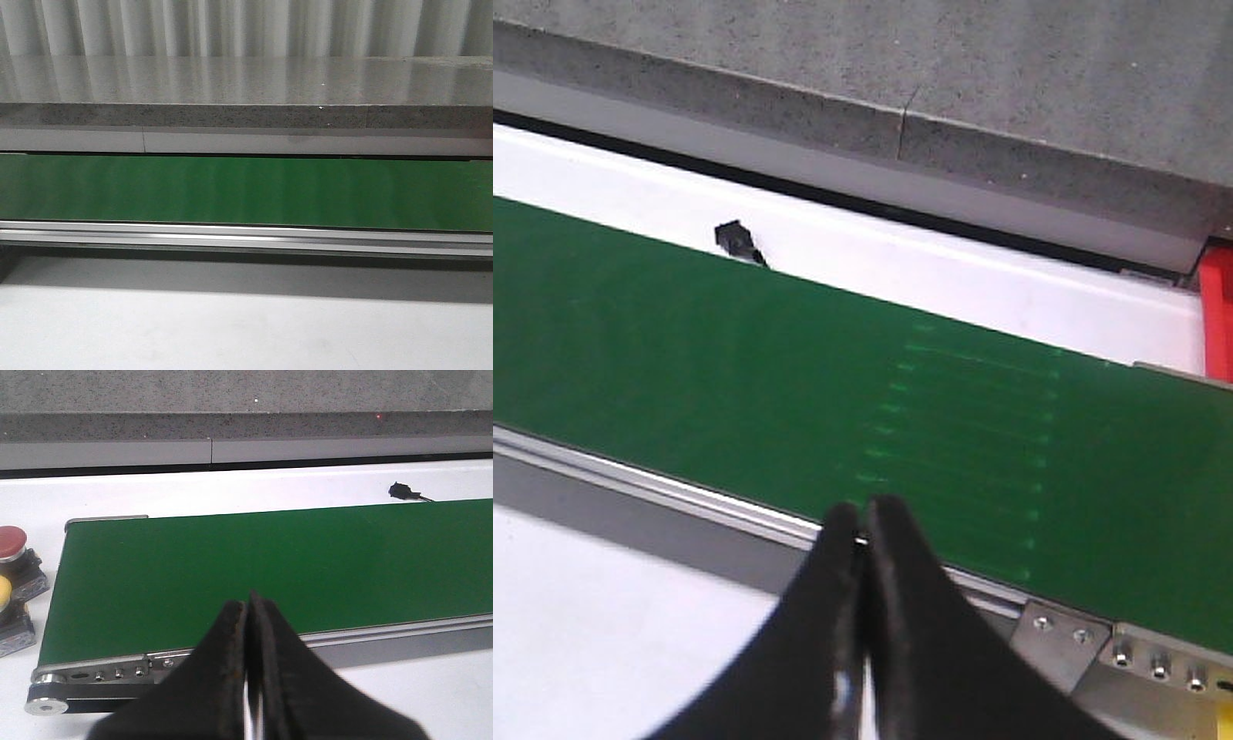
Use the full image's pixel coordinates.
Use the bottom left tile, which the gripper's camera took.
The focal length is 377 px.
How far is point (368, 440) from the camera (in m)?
0.579
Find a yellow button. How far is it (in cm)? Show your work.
Pixel: (4, 592)
Edges: (5, 578), (5, 603)
Size in the image = 603 − 578 = 25 px
True size ≈ 2.2 cm
Depth = focal length × true size / size in the image = 377 × 2.2 / 25 = 33.2 cm
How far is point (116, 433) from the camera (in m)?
0.494
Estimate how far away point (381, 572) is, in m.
0.360
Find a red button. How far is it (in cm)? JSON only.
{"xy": [12, 544], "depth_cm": 34.4}
